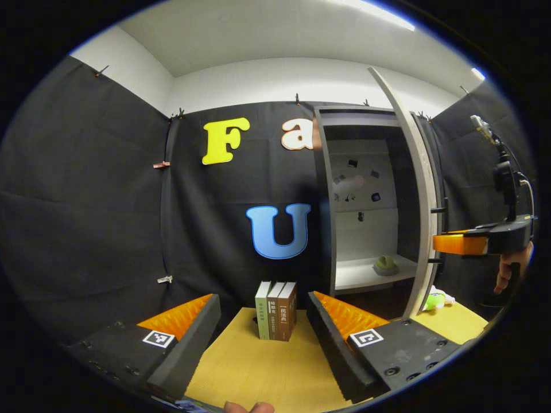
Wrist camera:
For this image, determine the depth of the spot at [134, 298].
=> ~538 millimeters
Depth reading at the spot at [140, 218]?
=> ~703 millimeters
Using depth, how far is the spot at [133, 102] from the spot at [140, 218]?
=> ~716 millimeters
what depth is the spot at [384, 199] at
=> ~765 millimeters
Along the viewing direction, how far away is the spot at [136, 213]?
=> ~684 millimeters
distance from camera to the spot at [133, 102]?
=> ~593 millimeters
